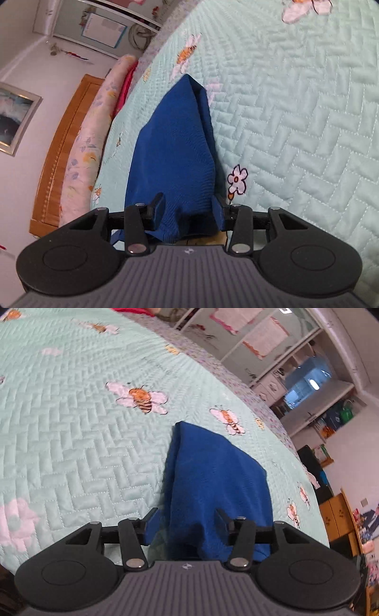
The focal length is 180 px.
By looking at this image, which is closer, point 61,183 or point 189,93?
point 189,93

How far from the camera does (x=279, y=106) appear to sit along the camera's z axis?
0.166 meters

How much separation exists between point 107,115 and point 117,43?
168.7 centimetres

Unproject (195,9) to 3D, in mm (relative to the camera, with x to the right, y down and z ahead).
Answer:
(25, -651, 591)

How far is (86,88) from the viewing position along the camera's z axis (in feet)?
5.322

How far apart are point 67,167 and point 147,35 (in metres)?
2.077

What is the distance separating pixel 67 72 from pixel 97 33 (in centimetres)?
76.6

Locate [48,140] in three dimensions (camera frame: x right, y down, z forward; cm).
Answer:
(-140.1, -14.0, 132.3)

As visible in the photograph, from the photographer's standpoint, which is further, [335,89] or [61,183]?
[61,183]

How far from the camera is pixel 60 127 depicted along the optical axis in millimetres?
1302

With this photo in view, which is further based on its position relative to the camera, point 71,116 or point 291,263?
point 71,116

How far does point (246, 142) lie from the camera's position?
19.3 cm

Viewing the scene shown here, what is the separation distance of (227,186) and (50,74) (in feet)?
8.055

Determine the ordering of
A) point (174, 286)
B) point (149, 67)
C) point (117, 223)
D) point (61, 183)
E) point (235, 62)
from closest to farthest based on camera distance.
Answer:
point (174, 286) → point (117, 223) → point (235, 62) → point (149, 67) → point (61, 183)

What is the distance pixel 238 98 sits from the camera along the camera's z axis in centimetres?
22.7

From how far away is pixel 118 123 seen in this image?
1.059 m

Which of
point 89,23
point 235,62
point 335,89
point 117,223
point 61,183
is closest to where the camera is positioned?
point 117,223

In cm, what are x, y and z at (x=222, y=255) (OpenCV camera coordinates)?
(1.1, 3.4, 5.2)

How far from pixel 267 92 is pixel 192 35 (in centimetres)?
46.1

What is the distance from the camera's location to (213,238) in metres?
0.172

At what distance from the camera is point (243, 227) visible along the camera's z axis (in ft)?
0.253

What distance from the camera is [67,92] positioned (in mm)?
1622

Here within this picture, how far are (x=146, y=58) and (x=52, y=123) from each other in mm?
1183
